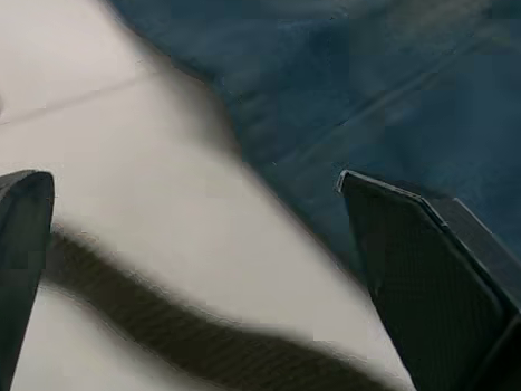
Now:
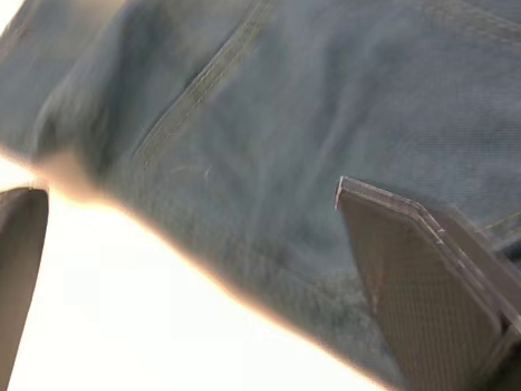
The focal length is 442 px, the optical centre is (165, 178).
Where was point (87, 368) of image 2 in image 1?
[190, 175]
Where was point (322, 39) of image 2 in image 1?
out of view
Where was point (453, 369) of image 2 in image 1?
on the gripper
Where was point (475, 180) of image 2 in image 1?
out of view
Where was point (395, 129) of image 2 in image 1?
[518, 77]
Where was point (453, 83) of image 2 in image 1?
out of view
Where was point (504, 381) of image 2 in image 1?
on the gripper
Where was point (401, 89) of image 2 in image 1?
out of view
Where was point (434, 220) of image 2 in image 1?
on the gripper
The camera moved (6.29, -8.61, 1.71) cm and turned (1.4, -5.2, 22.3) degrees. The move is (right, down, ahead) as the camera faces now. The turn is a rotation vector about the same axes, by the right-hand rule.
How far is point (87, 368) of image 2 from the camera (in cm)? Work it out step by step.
Match in image 1: (190, 175)
Lens distortion: small
Corrected for the turn = (190, 175) rotated by (-1.4, 5.2, -22.3) degrees = (229, 168)
Shift in y = 168 - 368 = -200 px
Pixels from centre = 168 - 178 = -10 px
Depth = (focal length * move down - pixels from centre * move ahead) / shift = (442 * (-8.61) - (-10) * 1.71) / (-200) = (-3805.62 - (-17.1)) / (-200) = -3788.52 / (-200) = 18.9 cm
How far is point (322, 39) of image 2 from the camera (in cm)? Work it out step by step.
Match in image 1: out of view, so can't triangulate
Depth by eye: about 20.3 cm
